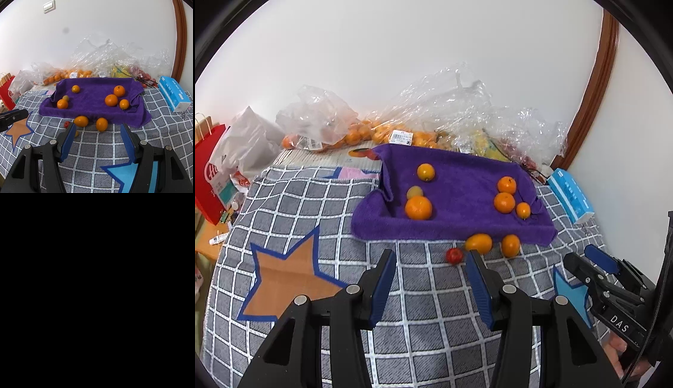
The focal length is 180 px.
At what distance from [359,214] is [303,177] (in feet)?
0.550

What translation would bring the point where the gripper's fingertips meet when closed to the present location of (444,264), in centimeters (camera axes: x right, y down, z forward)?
(1.8, 4.4, 11.5)

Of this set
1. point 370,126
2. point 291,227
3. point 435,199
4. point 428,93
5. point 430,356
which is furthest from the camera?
point 370,126

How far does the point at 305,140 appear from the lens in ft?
1.032

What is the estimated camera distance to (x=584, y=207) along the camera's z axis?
1.125 feet

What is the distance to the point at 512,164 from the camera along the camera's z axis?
1.396ft

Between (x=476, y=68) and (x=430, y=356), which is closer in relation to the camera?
(x=430, y=356)

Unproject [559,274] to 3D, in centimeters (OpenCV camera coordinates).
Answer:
(23.8, 12.4, 26.4)

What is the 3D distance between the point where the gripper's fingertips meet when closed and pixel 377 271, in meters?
0.051

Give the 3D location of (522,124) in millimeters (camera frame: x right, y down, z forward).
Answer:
(214, -194, 363)

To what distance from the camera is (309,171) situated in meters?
0.298

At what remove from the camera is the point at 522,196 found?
378mm

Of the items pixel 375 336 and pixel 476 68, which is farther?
pixel 476 68

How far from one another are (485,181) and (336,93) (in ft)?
1.479

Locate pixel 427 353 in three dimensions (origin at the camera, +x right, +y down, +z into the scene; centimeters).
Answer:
(-0.5, 15.8, 15.3)

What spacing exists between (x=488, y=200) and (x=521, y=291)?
297 millimetres

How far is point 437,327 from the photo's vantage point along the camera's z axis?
0.178 metres

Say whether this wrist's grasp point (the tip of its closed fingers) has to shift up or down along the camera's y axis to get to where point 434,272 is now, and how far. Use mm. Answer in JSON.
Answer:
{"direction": "down", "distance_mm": 52}

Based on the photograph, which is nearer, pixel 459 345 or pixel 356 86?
pixel 459 345

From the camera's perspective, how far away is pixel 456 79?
332 mm

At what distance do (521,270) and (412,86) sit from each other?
0.437 metres

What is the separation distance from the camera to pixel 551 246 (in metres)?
0.307

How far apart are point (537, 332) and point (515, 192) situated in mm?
304

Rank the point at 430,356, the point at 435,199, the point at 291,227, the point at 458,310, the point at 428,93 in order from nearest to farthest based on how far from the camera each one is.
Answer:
the point at 430,356 < the point at 458,310 < the point at 291,227 < the point at 435,199 < the point at 428,93

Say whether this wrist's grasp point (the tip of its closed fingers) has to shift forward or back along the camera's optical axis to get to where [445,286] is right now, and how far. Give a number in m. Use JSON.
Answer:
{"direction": "forward", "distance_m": 0.093}

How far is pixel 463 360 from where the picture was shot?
152 mm

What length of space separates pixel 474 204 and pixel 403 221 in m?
0.157
